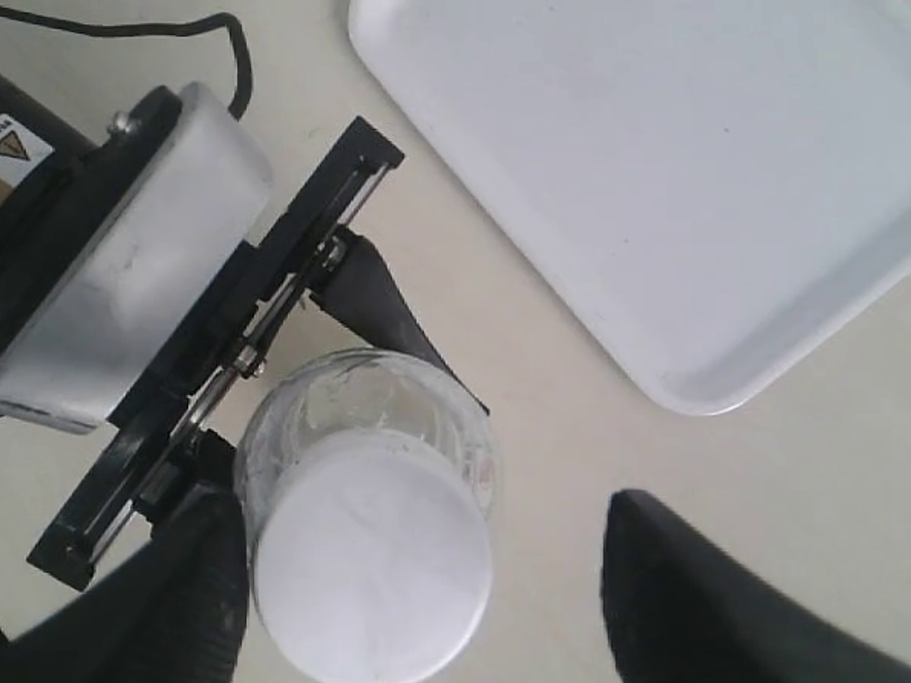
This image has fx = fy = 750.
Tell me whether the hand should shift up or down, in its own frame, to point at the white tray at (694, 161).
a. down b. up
b
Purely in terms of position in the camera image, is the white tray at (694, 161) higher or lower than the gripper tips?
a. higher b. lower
a
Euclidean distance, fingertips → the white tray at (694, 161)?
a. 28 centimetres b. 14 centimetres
a
